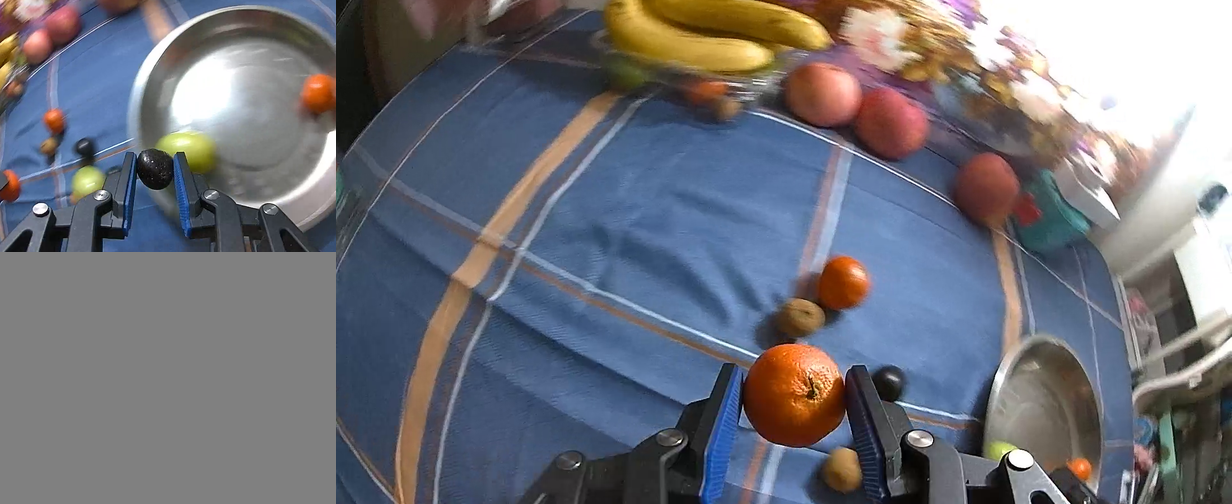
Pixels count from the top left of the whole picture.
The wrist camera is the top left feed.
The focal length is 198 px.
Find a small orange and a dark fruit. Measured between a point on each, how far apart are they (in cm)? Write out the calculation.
Small orange: pixel (318, 93), depth: about 12.9 cm
Dark fruit: pixel (155, 168), depth: about 11.2 cm
Difference in the image plane: about 15.2 cm
Depth difference = 12.9 - 11.2 = 1.7 cm
Distance = sqrt(difference in the image plane^2 + depth difference^2) = sqrt(15.2^2 + 1.7^2) = 15.3 cm
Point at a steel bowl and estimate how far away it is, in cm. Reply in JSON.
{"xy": [250, 21], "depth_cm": 19.2}
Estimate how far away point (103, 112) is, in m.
0.248
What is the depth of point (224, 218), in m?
0.061
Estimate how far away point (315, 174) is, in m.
0.126
